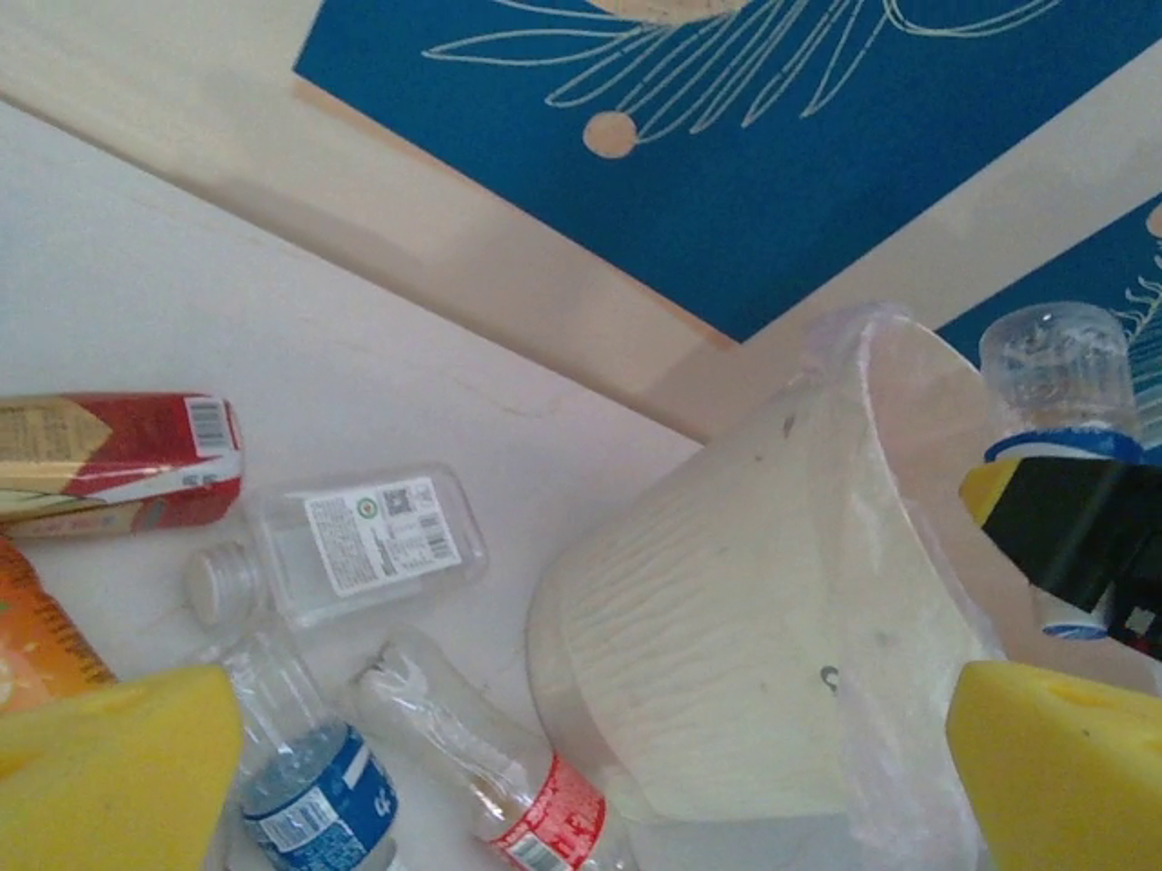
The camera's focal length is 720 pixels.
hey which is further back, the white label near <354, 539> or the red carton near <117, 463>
white label
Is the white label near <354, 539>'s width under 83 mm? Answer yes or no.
Yes.
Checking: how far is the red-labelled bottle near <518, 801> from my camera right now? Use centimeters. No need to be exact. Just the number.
39
